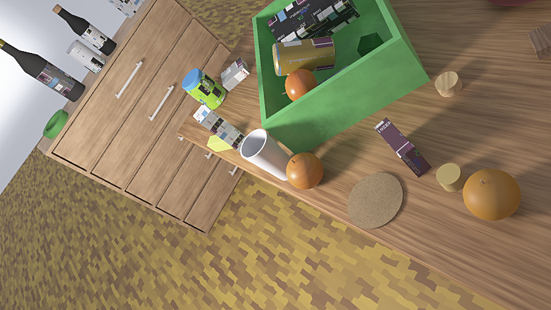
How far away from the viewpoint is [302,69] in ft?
2.748

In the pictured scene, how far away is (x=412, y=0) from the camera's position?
0.925 metres

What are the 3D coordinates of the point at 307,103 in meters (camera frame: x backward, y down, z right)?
(-0.798, -0.096, 0.059)

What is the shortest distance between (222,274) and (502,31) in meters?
1.415

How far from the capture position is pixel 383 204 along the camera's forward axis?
0.709 metres

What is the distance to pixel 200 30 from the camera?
5.778 feet

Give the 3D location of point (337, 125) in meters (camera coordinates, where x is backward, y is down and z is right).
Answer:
(-0.848, -0.059, 0.122)

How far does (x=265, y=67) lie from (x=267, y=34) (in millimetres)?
165

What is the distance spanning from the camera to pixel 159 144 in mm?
1745

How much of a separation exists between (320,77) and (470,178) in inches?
19.22

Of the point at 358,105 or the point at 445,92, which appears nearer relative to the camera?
the point at 445,92

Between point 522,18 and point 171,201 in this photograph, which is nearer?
point 522,18

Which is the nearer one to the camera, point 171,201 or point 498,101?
point 498,101

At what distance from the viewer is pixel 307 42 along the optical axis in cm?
85.3

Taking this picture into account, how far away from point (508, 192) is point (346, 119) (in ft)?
1.164

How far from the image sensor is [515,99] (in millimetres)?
657

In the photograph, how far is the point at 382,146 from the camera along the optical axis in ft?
2.551
